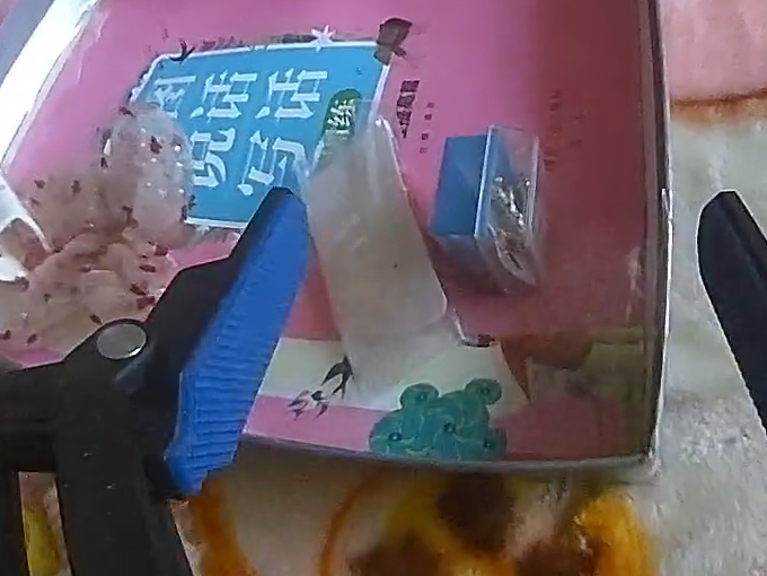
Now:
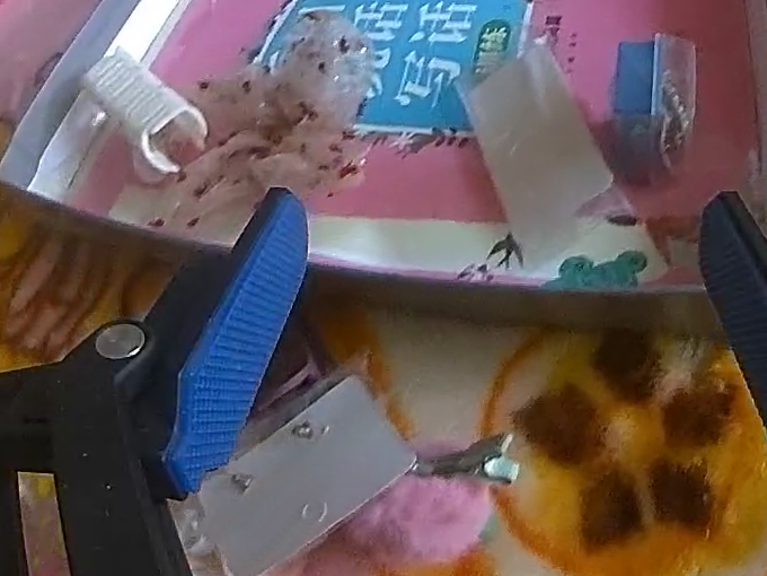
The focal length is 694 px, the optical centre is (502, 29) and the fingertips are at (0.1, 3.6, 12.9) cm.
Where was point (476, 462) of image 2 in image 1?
out of view
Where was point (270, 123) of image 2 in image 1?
[104, 226]
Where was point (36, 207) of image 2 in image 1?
out of view
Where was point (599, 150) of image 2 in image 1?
[433, 265]
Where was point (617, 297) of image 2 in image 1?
[463, 436]
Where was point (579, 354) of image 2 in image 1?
[421, 497]
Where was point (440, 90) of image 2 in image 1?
[283, 178]
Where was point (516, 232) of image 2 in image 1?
[352, 354]
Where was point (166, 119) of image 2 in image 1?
[2, 225]
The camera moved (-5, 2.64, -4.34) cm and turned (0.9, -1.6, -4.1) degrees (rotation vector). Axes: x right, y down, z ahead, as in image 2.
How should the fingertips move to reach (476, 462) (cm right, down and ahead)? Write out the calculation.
In image 1: out of view, so can't triangulate
Estimated depth ~ 15.3 cm
Right of the camera ~ -0.7 cm
Down from the camera ~ 11.1 cm
Offset = (right, down, depth) - fingertips = (-0.7, 11.1, 15.3) - (0.1, 3.6, 12.9) = (-0.8, 7.5, 2.4) cm
Between the fingers? no
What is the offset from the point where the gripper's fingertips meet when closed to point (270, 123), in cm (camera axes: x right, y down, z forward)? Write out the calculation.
In image 1: (104, 226)
Lens distortion: too large to triangulate
Estimated depth ~ 25.1 cm
Right of the camera ~ -8.8 cm
Down from the camera ~ 3.6 cm
Offset = (right, down, depth) - fingertips = (-8.8, 3.6, 25.1) - (0.1, 3.6, 12.9) = (-8.9, 0.0, 12.2) cm
Between the fingers? no
